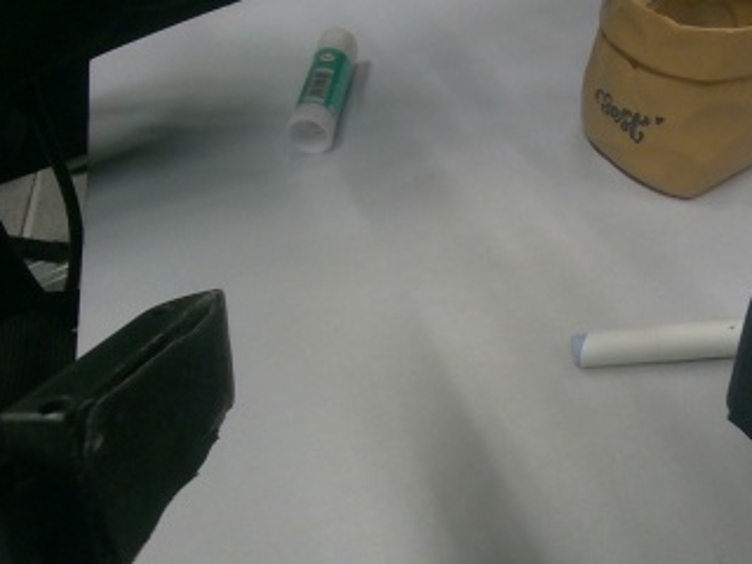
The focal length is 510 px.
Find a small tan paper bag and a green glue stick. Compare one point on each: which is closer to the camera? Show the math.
Small tan paper bag: pixel (699, 62), depth ≈ 17.2 cm
Green glue stick: pixel (316, 118), depth ≈ 27.5 cm
Depths: 17.2 < 27.5
Closer to the camera: small tan paper bag
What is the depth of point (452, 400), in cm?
18.5
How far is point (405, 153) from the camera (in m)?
0.28
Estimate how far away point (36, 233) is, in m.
1.25
